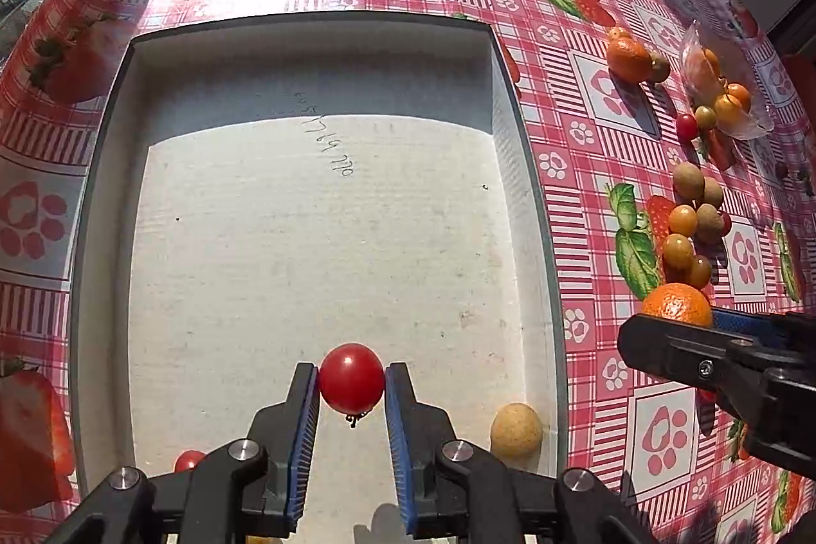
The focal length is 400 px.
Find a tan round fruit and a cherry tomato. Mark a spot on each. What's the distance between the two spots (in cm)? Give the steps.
Tan round fruit: pixel (516, 429), depth ≈ 16.3 cm
Cherry tomato: pixel (351, 376), depth ≈ 11.2 cm
Difference in the image plane ≈ 8.8 cm
Depth difference = 16.3 − 11.2 = 5.1 cm
Total distance = √(difference in the image plane² + depth difference²) = √(8.8² + 5.1²) = 10.2 cm
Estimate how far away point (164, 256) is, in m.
0.189
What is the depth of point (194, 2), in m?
0.236
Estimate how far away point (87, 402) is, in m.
0.147
